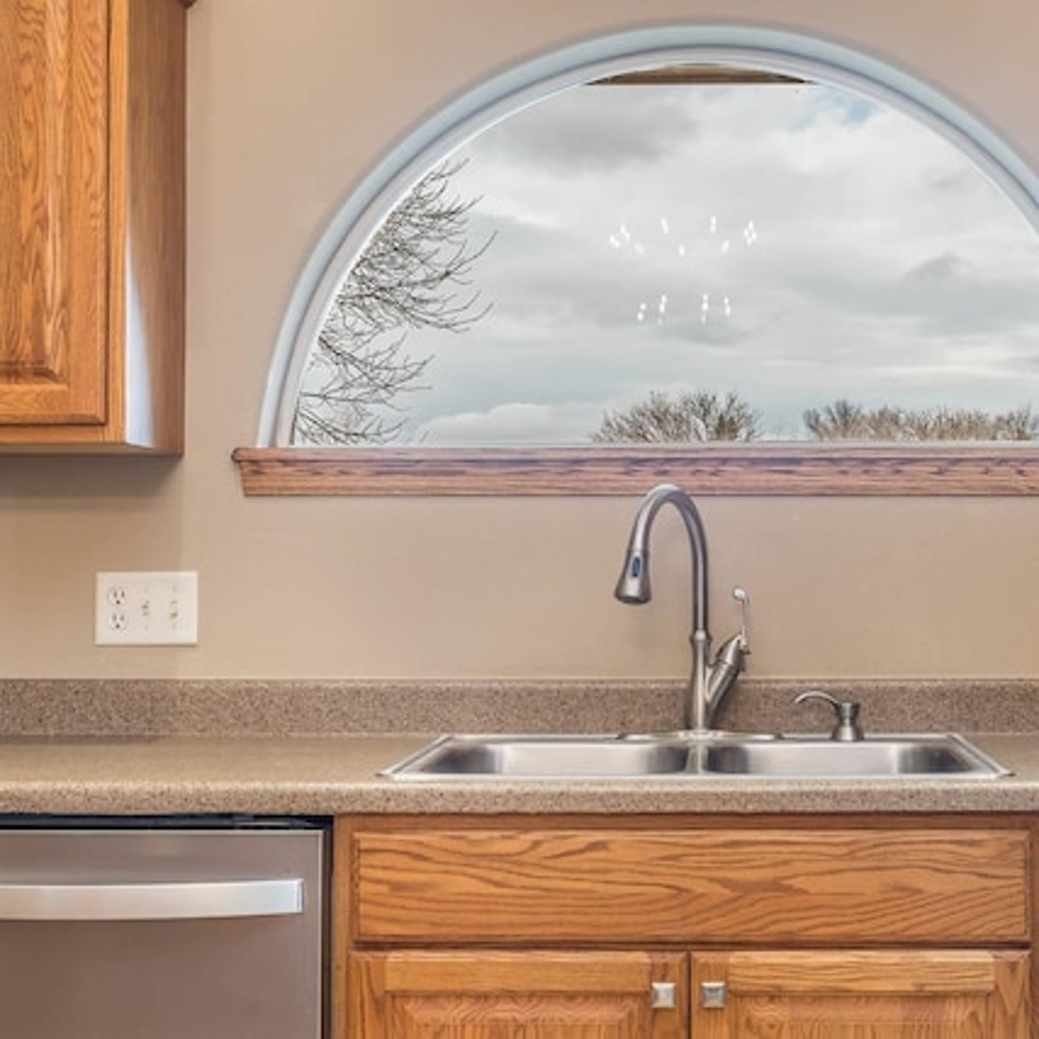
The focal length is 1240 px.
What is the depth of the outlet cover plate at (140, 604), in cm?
210.4
